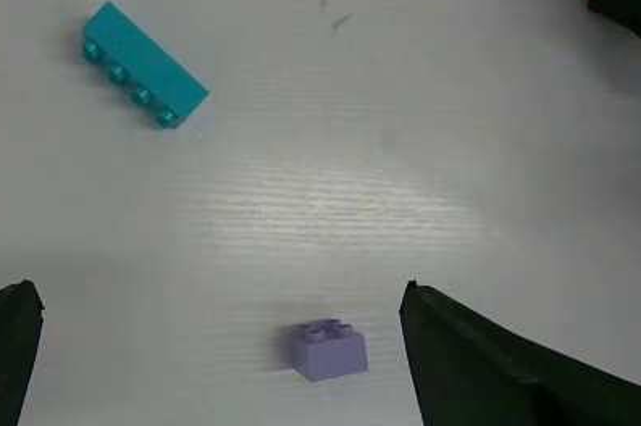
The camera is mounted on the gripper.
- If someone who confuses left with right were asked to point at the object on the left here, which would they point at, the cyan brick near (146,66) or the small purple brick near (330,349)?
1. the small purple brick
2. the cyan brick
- 1. the small purple brick
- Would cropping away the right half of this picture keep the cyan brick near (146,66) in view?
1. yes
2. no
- 1. yes
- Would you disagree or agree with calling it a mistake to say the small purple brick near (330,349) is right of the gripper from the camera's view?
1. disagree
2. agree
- 1. disagree
